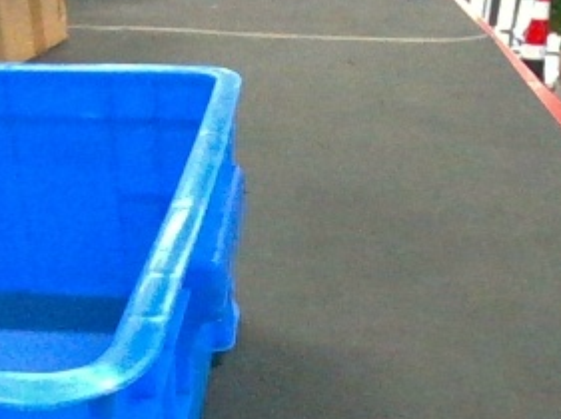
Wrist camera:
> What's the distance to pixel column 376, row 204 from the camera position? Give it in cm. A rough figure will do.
78
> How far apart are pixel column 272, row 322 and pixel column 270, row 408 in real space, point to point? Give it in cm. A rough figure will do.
10
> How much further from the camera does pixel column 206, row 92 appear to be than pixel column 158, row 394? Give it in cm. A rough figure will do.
25
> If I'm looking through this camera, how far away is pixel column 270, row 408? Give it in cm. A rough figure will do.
46
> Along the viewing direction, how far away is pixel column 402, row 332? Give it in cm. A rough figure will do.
55
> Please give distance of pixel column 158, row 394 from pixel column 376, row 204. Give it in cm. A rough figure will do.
56
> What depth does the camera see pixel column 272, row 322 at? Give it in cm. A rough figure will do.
55
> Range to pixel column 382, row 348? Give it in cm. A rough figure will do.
52
